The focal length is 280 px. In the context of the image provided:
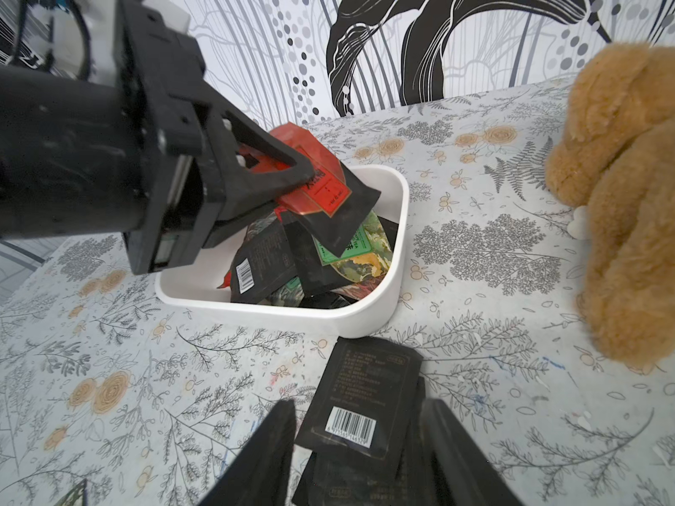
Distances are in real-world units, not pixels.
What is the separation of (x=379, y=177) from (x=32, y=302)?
55.8 centimetres

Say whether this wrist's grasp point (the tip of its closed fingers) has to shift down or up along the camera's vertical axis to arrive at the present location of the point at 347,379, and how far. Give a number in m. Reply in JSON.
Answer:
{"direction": "down", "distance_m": 0.043}

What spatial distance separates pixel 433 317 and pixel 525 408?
0.285 feet

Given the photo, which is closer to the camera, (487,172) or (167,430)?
(167,430)

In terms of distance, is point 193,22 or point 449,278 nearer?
point 449,278

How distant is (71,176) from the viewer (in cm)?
10.7

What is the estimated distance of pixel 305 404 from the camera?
0.237 m

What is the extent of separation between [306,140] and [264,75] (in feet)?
1.289

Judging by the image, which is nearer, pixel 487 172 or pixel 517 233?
pixel 517 233

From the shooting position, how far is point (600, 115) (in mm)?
197

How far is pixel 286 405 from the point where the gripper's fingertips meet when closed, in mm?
25

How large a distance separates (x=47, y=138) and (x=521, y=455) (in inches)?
10.64

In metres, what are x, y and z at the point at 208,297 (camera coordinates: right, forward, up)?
(-0.140, 0.323, -0.045)

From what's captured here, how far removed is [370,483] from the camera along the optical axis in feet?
0.585

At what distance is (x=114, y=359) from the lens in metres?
0.338

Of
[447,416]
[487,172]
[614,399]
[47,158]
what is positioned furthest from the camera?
[487,172]

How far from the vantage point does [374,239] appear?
25.9 cm

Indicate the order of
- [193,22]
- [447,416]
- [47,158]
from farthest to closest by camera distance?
[193,22], [47,158], [447,416]

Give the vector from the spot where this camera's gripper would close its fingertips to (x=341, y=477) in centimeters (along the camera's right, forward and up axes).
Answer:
(-0.4, 9.1, -8.7)

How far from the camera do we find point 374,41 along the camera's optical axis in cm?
43.5

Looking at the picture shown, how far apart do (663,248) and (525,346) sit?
0.102 metres

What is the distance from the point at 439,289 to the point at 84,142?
24.6 cm

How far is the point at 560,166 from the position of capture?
24.4 cm

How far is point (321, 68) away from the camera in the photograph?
487mm

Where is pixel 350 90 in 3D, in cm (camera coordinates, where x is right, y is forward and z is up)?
(2.5, 49.6, 26.4)

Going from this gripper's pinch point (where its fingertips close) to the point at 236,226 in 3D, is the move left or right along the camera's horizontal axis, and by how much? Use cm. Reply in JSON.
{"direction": "left", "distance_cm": 6.5}

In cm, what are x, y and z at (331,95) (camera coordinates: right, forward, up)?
(-0.8, 51.2, 26.3)
